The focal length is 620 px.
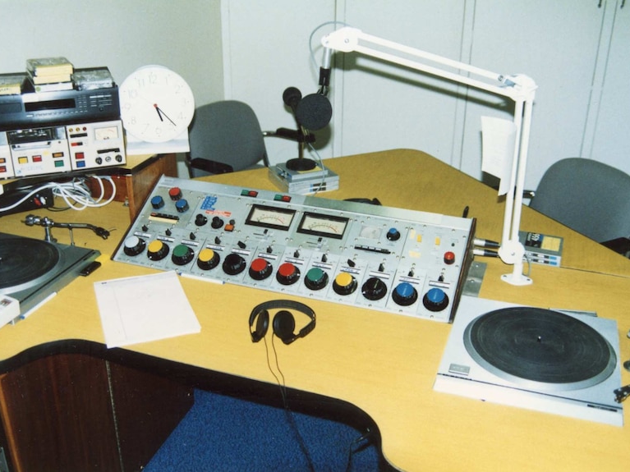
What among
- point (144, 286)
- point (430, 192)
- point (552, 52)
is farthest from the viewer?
point (552, 52)

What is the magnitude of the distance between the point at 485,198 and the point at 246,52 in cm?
208

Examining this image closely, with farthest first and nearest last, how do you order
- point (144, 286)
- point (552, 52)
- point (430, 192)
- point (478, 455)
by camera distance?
1. point (552, 52)
2. point (430, 192)
3. point (144, 286)
4. point (478, 455)

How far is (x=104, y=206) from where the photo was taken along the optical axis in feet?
7.21

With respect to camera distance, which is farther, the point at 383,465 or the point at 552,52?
the point at 552,52

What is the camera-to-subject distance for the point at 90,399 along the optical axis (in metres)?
1.85

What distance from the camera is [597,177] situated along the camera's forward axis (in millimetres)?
2346

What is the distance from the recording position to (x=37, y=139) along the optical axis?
6.26 feet

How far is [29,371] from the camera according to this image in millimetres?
1557

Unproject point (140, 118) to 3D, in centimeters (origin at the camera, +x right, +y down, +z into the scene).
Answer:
(-60, -40, 215)

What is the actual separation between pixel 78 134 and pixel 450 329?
1273mm

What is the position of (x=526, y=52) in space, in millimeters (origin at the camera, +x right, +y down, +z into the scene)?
(1144, -989, 3361)

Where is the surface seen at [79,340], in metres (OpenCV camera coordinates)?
(-0.56, 0.25, 1.48)

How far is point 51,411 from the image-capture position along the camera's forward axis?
167 cm

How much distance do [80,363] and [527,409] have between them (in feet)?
3.97

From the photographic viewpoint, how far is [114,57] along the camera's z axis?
2904 millimetres

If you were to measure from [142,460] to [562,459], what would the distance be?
1.51 meters

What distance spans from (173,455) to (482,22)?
2659 millimetres

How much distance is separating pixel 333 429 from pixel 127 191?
1.17m

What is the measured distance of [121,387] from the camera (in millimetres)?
1990

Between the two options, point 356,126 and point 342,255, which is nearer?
point 342,255

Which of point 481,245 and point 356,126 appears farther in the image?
point 356,126

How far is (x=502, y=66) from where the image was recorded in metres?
3.43
